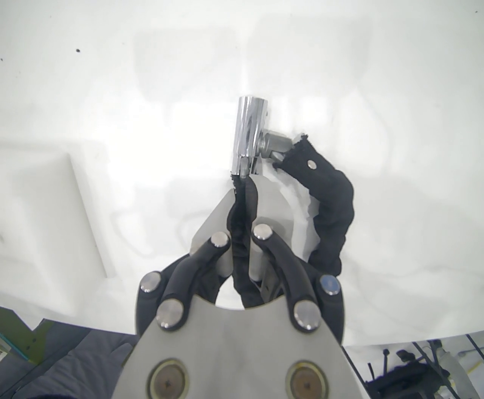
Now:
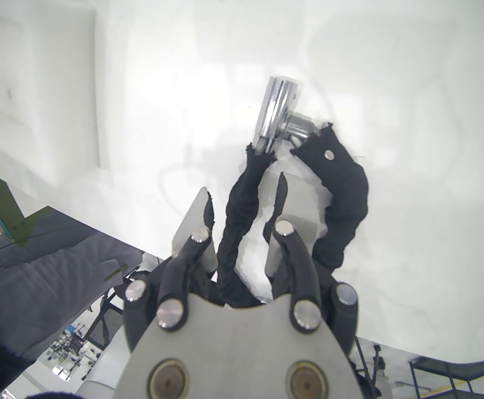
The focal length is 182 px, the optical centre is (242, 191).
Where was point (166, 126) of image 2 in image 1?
[161, 229]
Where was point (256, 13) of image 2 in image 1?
[213, 131]
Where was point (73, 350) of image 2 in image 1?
out of view
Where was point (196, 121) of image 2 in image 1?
[188, 218]
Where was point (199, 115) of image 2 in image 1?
[189, 213]
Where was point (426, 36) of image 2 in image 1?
[355, 107]
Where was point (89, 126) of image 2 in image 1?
[88, 249]
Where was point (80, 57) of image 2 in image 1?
[66, 198]
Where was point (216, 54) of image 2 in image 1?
[190, 167]
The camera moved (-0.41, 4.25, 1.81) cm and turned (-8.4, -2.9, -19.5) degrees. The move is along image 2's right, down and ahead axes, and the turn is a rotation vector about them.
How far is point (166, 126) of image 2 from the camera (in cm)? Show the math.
Same point in image 1: (161, 229)
Lens distortion: small
Corrected for the turn = (161, 229) rotated by (8.4, 2.9, 19.5) degrees = (169, 175)
Parallax in y = 175 − 126 = 49 px
Pixels from centre = 175 − 191 = -16 px
Depth = (focal length × move down − pixels from centre × move ahead) ÷ parallax = (182 × 4.25 − (-16) × 1.81) ÷ 49 = (773.5 − (-28.96)) ÷ 49 = 802.46 ÷ 49 = 16.4 cm
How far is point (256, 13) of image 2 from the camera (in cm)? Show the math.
Same point in image 1: (213, 131)
Lens distortion: too large to triangulate
Estimated depth ≈ 10.2 cm
